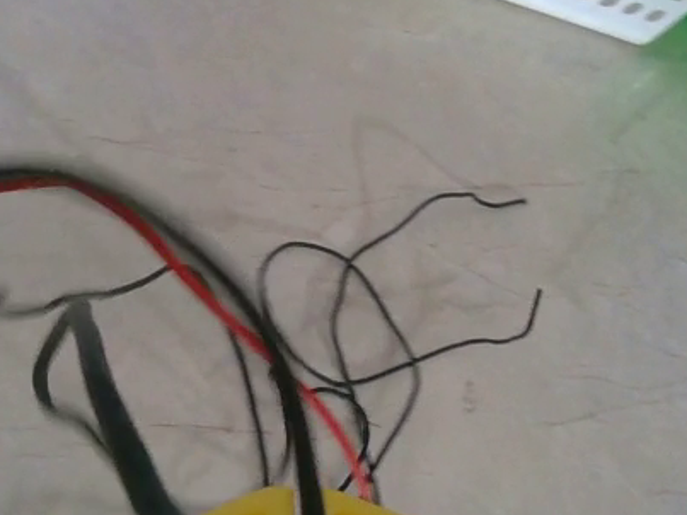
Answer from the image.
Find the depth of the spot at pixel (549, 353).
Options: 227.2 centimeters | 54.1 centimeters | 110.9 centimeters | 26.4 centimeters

26.4 centimeters

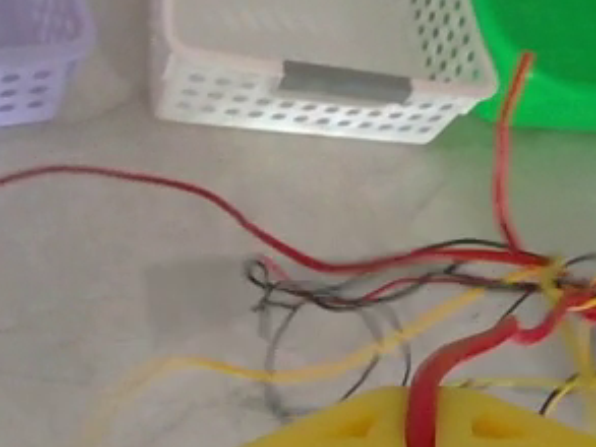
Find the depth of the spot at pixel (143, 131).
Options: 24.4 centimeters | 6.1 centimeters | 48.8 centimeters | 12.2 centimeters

48.8 centimeters

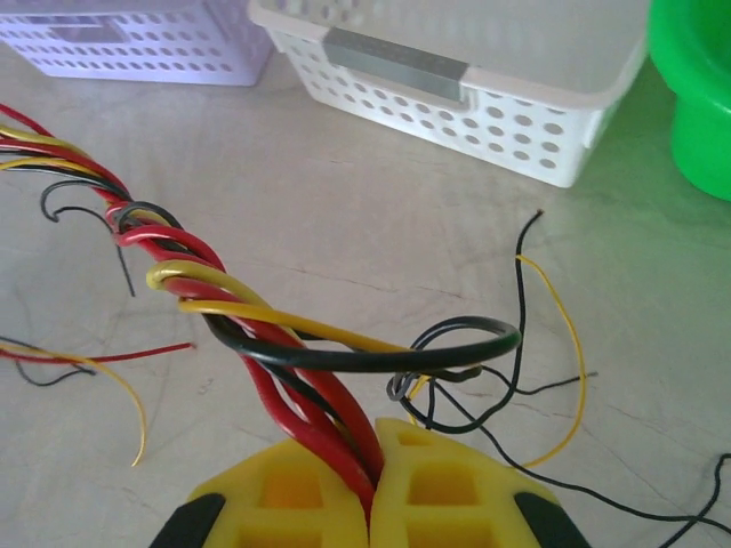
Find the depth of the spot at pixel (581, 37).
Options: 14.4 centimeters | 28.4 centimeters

28.4 centimeters

